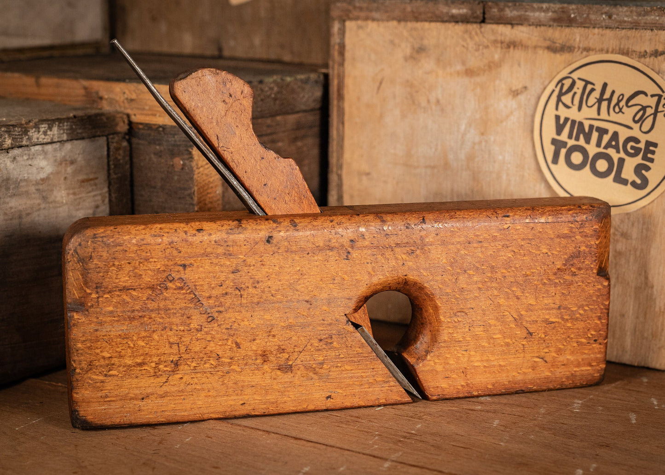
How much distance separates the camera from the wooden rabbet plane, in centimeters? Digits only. 48.0
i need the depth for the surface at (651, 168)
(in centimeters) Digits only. 53.7
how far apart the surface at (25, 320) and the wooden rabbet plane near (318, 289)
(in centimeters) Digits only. 15.4
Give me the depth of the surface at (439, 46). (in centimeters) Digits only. 57.5
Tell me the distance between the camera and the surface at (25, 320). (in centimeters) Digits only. 53.2
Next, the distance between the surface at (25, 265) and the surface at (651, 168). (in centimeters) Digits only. 30.9
